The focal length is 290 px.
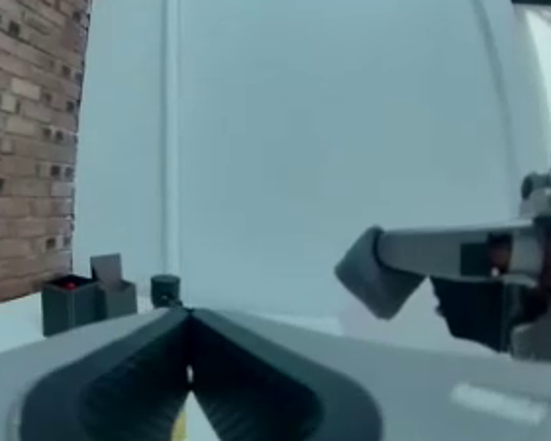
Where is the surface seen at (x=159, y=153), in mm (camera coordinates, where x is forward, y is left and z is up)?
(766, 318, 184)

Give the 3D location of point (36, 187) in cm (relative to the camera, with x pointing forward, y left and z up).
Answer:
(65.9, 67.8, 7.3)

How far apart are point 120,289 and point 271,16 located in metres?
0.804

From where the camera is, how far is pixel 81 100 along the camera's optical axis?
788 mm

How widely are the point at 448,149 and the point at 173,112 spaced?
0.708 metres

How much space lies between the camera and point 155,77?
29.62 inches

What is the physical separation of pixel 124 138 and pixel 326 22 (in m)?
0.670

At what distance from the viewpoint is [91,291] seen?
0.489 meters

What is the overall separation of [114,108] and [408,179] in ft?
2.784

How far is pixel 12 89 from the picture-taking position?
52.2 centimetres

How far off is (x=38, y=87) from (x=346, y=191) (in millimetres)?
908

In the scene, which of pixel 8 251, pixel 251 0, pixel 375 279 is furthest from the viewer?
pixel 251 0

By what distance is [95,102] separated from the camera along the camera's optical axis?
783 millimetres

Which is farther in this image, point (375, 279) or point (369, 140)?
point (369, 140)

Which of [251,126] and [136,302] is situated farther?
[251,126]

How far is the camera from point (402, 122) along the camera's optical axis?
27.78 inches

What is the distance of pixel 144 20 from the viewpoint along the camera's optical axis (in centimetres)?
74.0

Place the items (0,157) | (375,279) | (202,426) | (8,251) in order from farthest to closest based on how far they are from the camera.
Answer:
(8,251)
(0,157)
(202,426)
(375,279)

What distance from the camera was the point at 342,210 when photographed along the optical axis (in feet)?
2.417

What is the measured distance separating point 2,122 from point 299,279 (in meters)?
0.876

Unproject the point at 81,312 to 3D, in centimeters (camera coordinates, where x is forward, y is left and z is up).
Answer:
(46.0, 33.8, -18.6)

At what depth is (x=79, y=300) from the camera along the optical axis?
1.489 ft

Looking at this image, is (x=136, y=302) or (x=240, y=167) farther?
(x=240, y=167)
